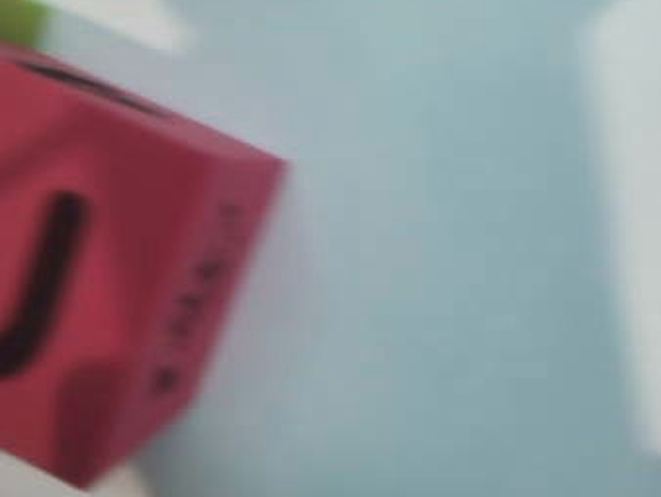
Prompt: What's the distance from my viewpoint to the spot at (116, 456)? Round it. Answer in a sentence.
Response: The spot at (116, 456) is at a depth of 12 centimetres.

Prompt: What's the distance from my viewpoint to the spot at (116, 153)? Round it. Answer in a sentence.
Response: The spot at (116, 153) is at a depth of 11 centimetres.

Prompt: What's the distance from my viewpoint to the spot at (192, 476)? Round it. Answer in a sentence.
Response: The spot at (192, 476) is at a depth of 17 centimetres.

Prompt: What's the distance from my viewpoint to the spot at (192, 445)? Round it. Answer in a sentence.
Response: The spot at (192, 445) is at a depth of 17 centimetres.

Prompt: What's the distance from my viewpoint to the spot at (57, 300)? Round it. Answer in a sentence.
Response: The spot at (57, 300) is at a depth of 12 centimetres.

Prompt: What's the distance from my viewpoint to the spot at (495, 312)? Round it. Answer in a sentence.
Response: The spot at (495, 312) is at a depth of 16 centimetres.

